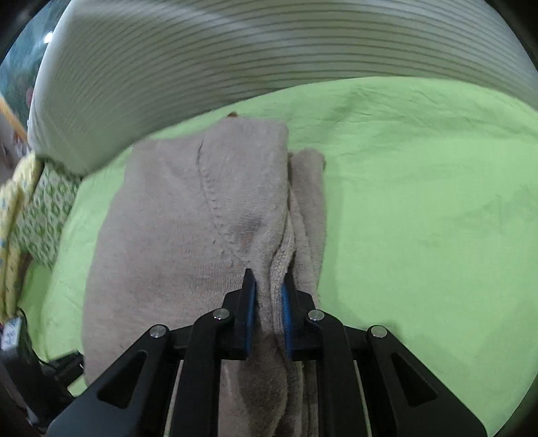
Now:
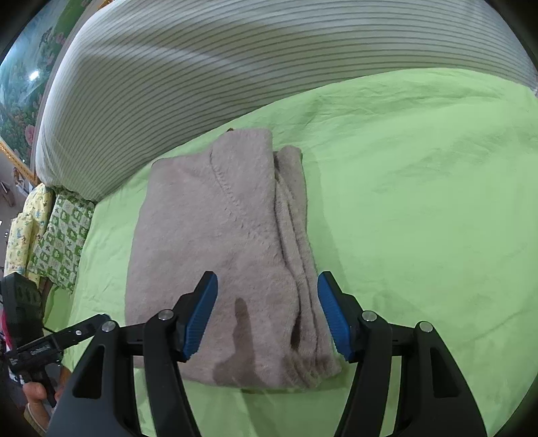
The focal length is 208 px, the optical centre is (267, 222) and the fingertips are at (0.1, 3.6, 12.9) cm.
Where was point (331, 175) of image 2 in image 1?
[360, 202]
